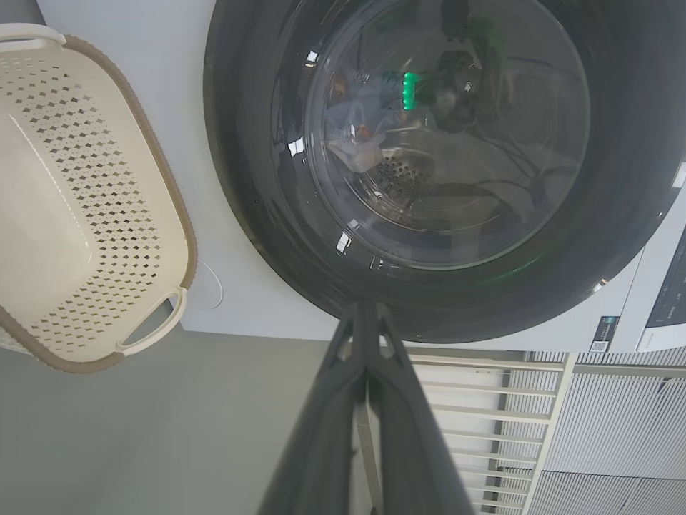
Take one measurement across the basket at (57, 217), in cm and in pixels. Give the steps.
True size ≈ 28.9 cm
Edges: (57, 33), (57, 368)
Size in pixels = 368 - 33 = 335 px
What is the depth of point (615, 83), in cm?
28.7
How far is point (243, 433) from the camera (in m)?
0.777
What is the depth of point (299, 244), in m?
0.401
